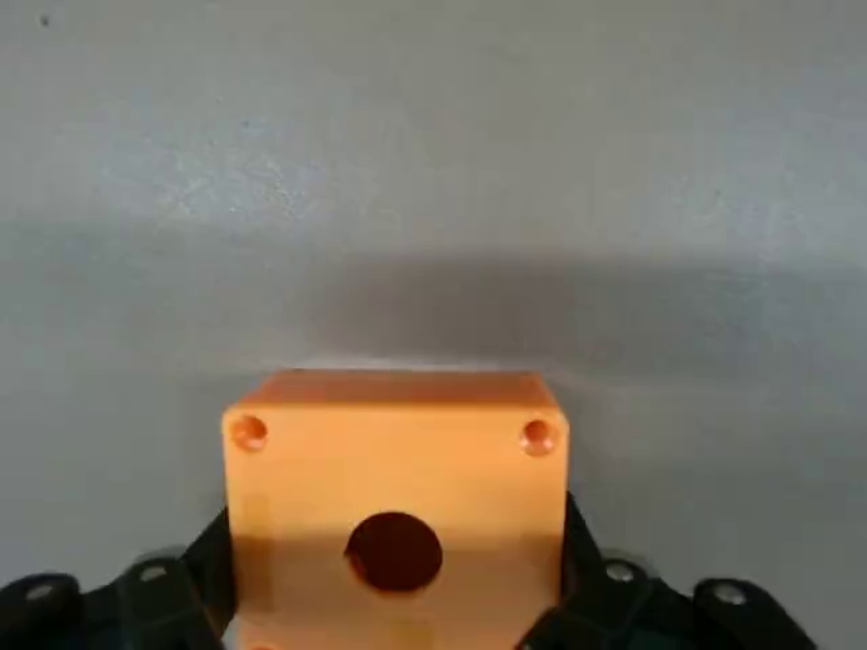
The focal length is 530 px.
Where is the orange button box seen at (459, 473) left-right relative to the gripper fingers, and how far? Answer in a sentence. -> The off-center distance of the orange button box seen at (459, 473) from the gripper centerline is 1.4cm right.
